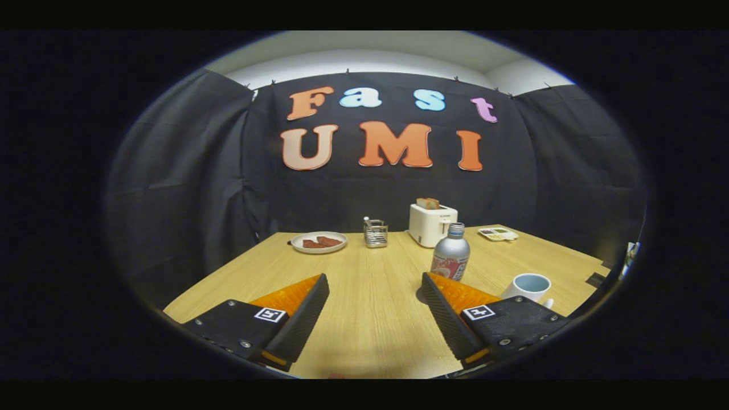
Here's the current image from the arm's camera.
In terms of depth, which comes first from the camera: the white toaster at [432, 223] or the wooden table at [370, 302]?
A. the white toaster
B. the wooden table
B
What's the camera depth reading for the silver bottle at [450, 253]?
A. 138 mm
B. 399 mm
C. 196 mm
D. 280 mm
D
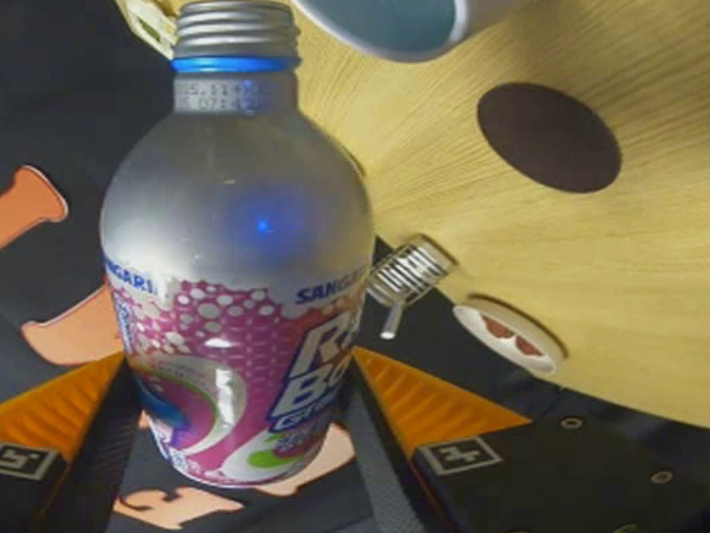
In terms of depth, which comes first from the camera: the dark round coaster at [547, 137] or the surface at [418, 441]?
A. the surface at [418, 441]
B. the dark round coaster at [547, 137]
A
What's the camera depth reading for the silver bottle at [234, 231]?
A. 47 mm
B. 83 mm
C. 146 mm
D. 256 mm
B
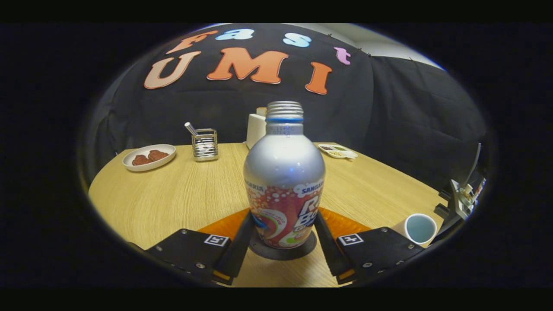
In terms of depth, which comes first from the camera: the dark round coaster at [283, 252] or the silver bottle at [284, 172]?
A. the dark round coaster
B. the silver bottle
B
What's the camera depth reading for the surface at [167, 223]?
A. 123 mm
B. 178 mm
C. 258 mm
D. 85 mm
A
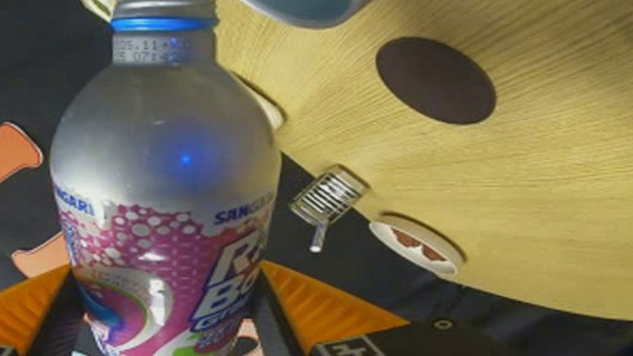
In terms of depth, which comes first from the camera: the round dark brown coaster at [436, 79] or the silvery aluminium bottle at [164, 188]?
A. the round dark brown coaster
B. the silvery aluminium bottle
B
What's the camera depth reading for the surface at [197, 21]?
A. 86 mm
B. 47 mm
A
